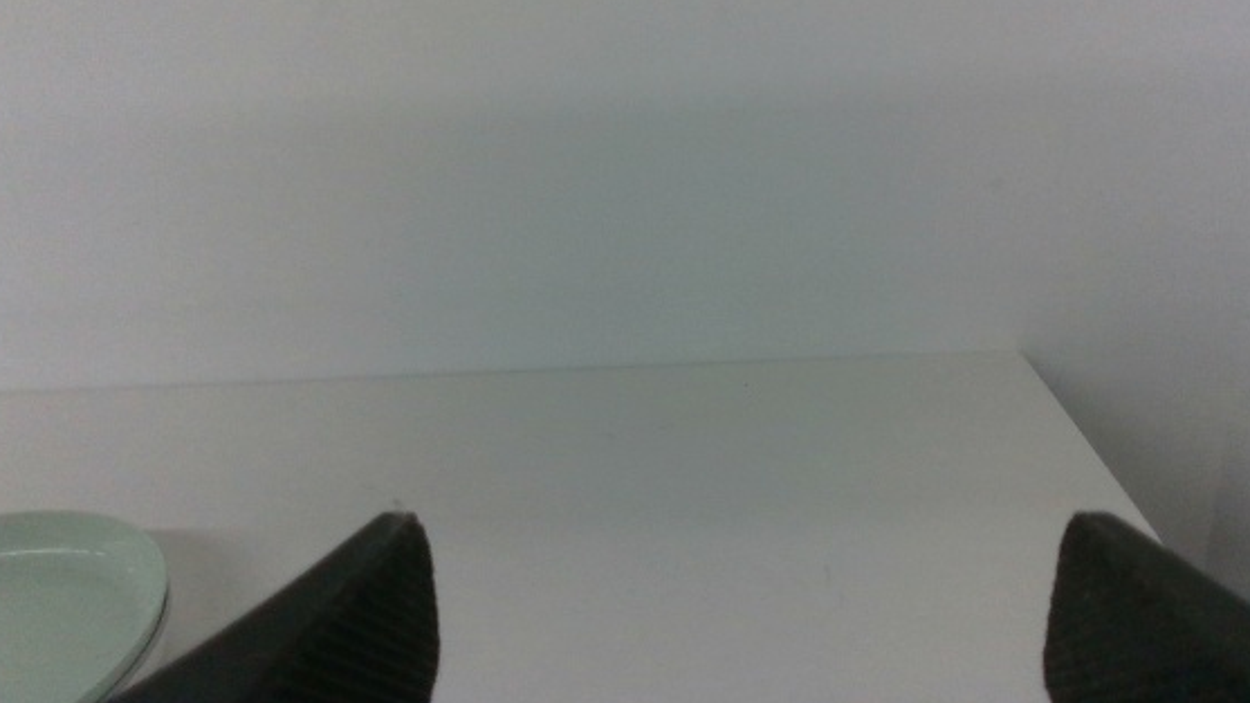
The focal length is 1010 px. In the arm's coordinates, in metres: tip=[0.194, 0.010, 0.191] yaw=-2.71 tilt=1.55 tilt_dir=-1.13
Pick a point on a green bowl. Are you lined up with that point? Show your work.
Green bowl: at (48, 600)
Spot straight below the gripper: below the image
Offset right in the image ≈ -0.280 m
Offset up in the image ≈ 0.253 m
Image right, in the arm's axes = (cos(yaw), sin(yaw)) = (cos(-2.71), sin(-2.71)) = (-0.908, -0.418)
Image up, in the arm's axes = (-sin(yaw), cos(yaw)) = (0.418, -0.908)
Move = offset right * image right + offset up * image up = -0.280 * (-0.908, -0.418) + 0.253 * (0.418, -0.908) = (0.360, -0.113) m
Target = tip + move = (0.194, 0.010) + (0.360, -0.113) = (0.554, -0.103) m
Length of the move = sqrt(0.360^2 + (-0.113)^2) = 0.377 m
Lined up (within 0.02 m)? 0.377 >= 0.02, so no
